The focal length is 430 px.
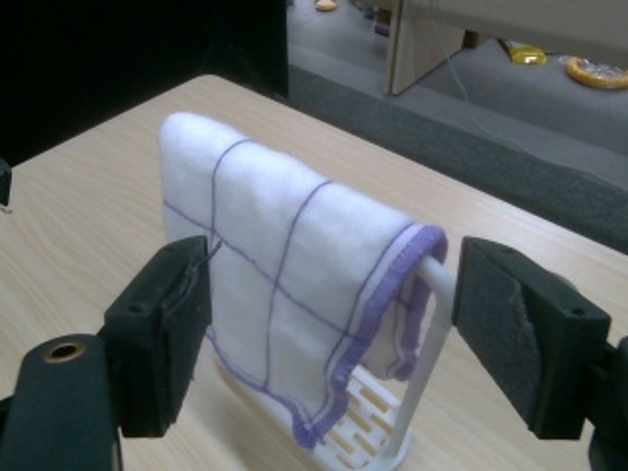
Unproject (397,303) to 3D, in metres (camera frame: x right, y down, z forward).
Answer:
(0.036, 0.029, 0.185)

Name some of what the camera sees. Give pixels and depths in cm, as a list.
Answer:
- white plastic rack (413, 383): 18.9 cm

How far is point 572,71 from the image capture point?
5.998 ft

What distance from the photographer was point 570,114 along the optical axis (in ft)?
5.422

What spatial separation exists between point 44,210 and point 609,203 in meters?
1.469

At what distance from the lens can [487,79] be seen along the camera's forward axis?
184.2 centimetres

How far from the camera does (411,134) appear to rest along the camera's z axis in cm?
158.7

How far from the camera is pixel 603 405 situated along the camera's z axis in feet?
0.224

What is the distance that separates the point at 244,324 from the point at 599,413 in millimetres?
160

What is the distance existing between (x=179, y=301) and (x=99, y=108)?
136.8 centimetres

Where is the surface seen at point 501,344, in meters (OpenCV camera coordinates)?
(0.037, 0.021, 0.086)

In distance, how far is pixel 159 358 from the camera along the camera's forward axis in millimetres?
68

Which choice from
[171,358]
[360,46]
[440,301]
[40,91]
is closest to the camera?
[171,358]

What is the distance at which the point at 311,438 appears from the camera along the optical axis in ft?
0.676

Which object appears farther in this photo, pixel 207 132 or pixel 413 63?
pixel 413 63

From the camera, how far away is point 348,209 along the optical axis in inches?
5.92

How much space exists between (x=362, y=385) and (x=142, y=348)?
0.257 metres

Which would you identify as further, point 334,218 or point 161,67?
point 161,67
